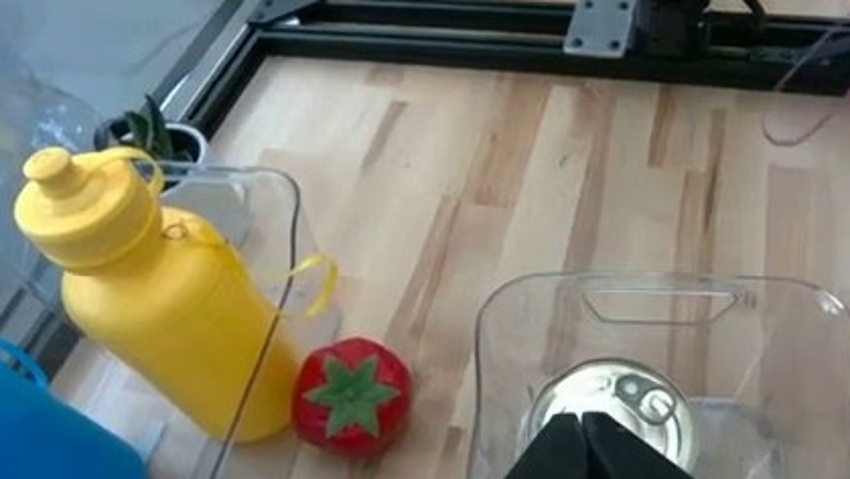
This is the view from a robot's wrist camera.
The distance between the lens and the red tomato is 344 millimetres.
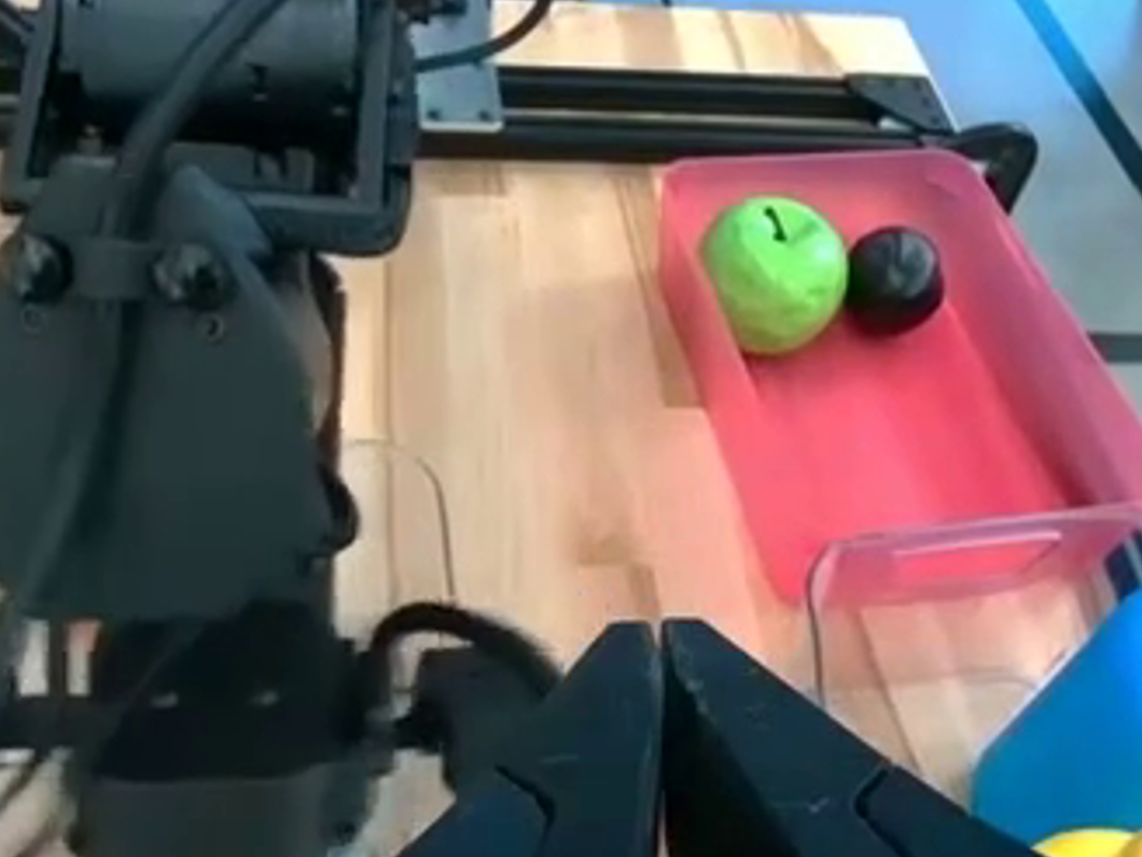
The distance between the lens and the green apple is 569 millimetres.
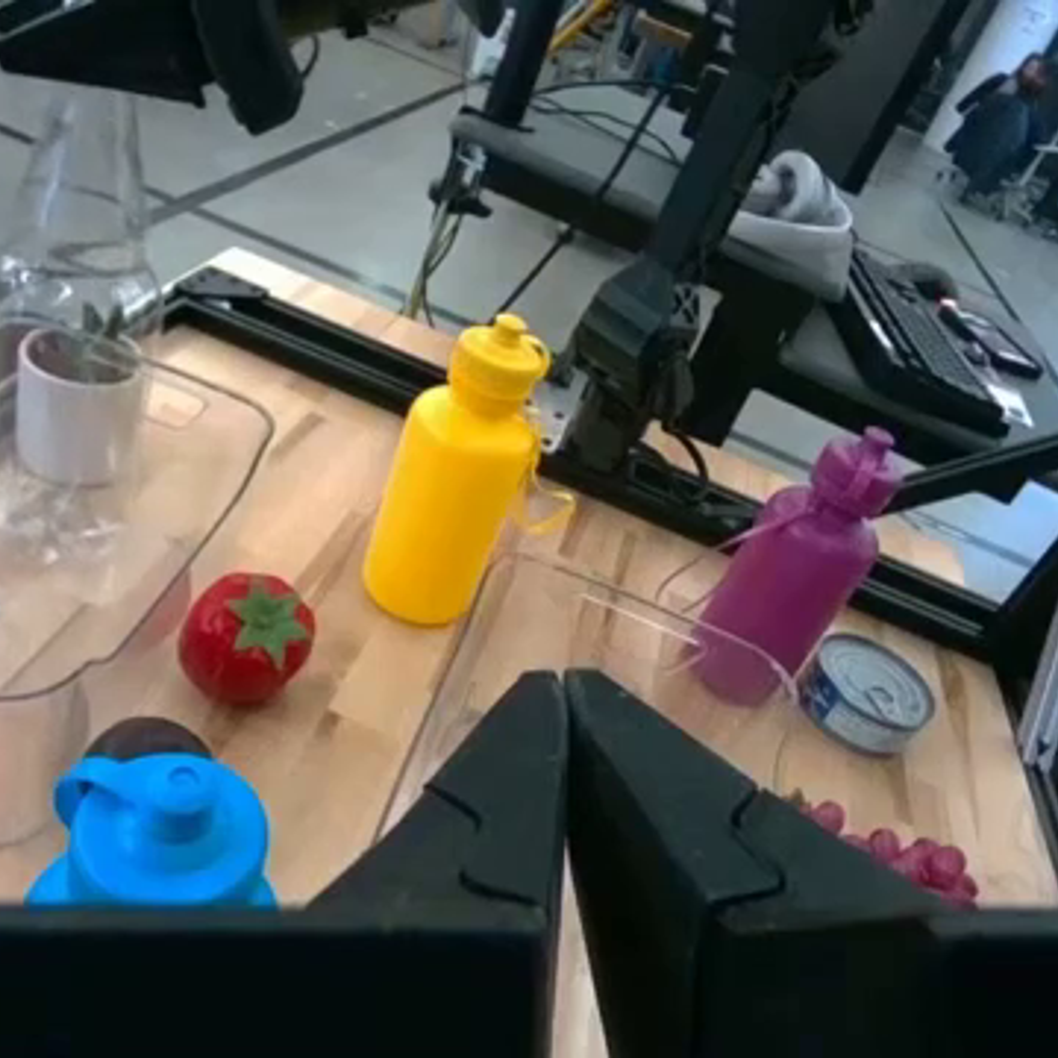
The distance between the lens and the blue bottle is 220 millimetres.
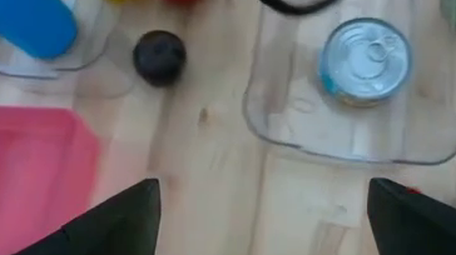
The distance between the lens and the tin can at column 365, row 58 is 398 millimetres.
